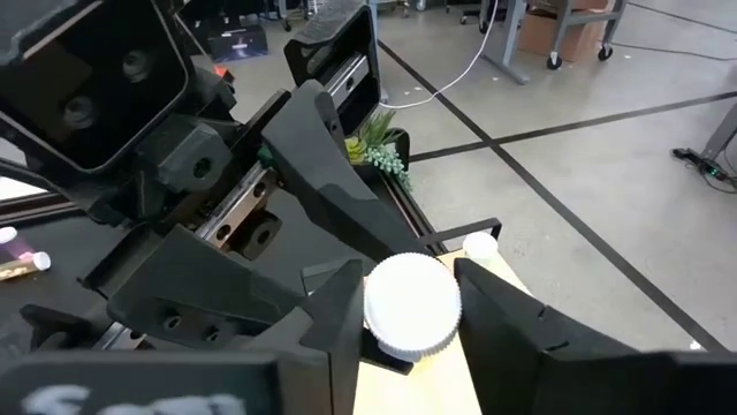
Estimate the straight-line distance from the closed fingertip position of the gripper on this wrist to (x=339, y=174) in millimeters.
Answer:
39

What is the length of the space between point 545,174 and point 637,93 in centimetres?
145.8

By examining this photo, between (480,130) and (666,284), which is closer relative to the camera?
(666,284)

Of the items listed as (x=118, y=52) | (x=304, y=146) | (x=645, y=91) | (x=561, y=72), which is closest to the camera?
(x=118, y=52)

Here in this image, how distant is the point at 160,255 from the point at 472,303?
0.083 m

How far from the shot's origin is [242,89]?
3014 mm

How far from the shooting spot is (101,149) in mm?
104

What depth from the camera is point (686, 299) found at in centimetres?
149.2

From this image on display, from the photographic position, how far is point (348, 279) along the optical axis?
88 mm

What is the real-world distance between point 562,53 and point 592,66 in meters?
0.279

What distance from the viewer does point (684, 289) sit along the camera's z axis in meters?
1.529

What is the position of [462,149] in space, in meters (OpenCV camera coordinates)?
(0.580, -0.380, 2.342)

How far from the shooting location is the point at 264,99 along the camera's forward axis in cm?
286.7

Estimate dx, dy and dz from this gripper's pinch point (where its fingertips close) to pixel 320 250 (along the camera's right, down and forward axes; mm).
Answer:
(-88, 45, 476)

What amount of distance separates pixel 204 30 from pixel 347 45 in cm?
413.1

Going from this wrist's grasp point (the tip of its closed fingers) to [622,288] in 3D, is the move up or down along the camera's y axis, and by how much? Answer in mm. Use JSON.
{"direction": "down", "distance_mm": 310}

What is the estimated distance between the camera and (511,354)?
2.68 inches

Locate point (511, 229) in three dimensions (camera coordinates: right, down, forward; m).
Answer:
(0.688, 0.098, 1.807)

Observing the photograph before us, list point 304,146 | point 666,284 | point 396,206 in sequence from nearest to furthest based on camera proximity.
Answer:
point 304,146 < point 396,206 < point 666,284

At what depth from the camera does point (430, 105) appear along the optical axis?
2.784m

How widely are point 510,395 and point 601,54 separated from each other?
13.420 feet

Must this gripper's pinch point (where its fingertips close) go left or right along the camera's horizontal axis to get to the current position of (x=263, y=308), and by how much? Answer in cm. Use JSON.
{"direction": "left", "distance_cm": 4.3}

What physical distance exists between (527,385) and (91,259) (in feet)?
2.257

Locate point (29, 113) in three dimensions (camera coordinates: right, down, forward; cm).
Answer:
(-7.7, -2.2, 8.3)

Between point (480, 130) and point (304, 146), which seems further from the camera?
point (480, 130)

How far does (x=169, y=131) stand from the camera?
115 mm
